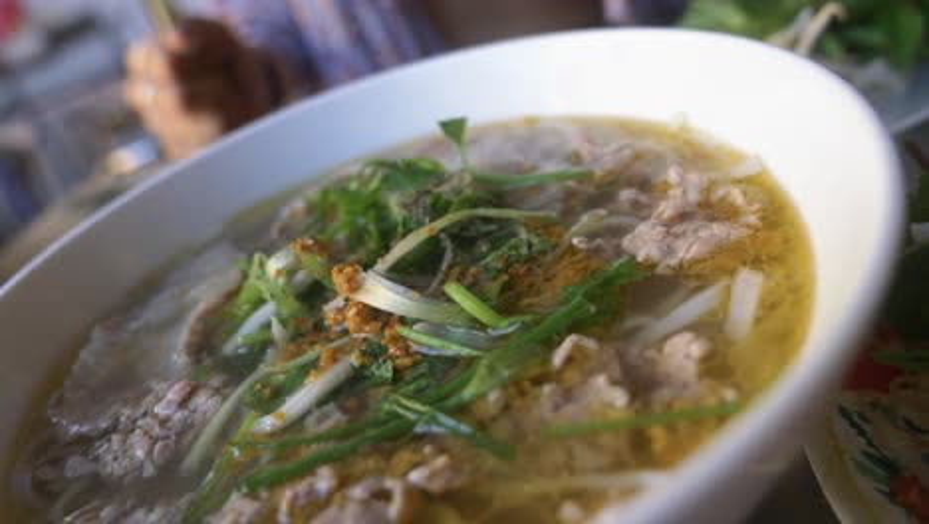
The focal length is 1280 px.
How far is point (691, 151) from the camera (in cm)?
31.2
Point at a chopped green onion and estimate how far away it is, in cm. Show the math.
Pixel: (644, 419)
Edges: (542, 433), (741, 407)
Size in the image = √((741 − 542)² + (433 − 407)²) = 201 px
Actual size ≈ 3.6 cm
Depth = focal length × actual size / size in the image = 1280 × 3.6 / 201 = 22.9 cm
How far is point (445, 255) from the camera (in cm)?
29.4
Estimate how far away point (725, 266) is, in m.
0.269
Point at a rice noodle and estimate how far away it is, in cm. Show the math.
Pixel: (681, 314)
Edges: (636, 342), (727, 284)
Size in the image = √((727 − 636)² + (342 − 284)²) = 108 px
Actual size ≈ 2.2 cm
Depth = focal length × actual size / size in the image = 1280 × 2.2 / 108 = 26.1 cm
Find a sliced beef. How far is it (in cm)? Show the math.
Pixel: (143, 346)
Edges: (58, 431), (237, 253)
Size in the image = √((237 − 58)² + (431 − 253)²) = 252 px
Actual size ≈ 6.1 cm
Depth = focal length × actual size / size in the image = 1280 × 6.1 / 252 = 31.0 cm
